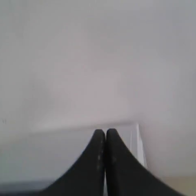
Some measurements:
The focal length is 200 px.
Right now, the microwave located at (137, 143) is 15.8 inches from the gripper tips.
